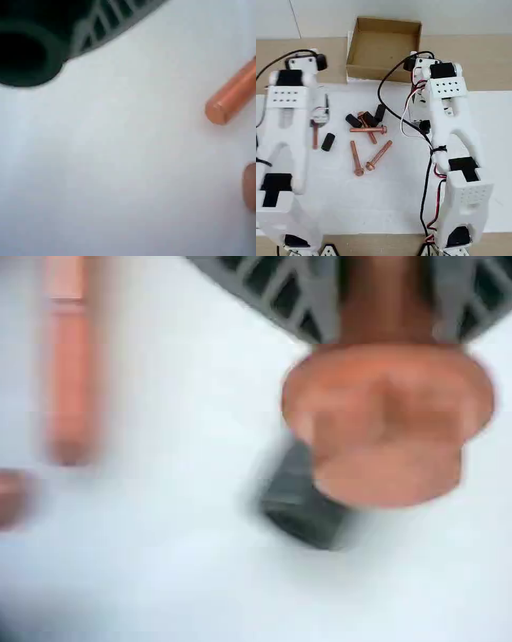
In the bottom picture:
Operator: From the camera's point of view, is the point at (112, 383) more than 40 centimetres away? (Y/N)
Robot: N
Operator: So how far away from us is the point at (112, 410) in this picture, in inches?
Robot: 7.9 inches
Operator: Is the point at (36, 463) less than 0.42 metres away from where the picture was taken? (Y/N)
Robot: Y
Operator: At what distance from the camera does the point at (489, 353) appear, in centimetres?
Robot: 18.8 centimetres
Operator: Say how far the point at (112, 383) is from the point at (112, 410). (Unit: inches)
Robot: 0.5 inches
